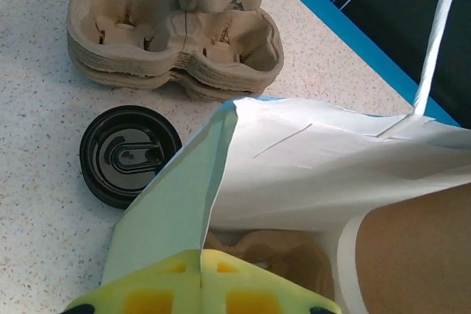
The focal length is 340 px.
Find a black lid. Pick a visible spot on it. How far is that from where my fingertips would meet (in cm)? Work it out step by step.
Where the fingertips would meet: pixel (201, 268), depth ≈ 9.3 cm
Black lid: pixel (130, 142), depth ≈ 32.1 cm
Ahead = object depth - fingertip depth = 32.1 - 9.3 = 22.8 cm
Right of the fingertips ≈ -6.3 cm
Down from the fingertips ≈ -3.4 cm
Distance = √(ahead² + right² + down²) = √(22.8² + (-6.3)² + (-3.4)²) = 23.9 cm
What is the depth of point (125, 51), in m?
0.30
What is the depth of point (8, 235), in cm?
29.6
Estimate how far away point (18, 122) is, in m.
0.33
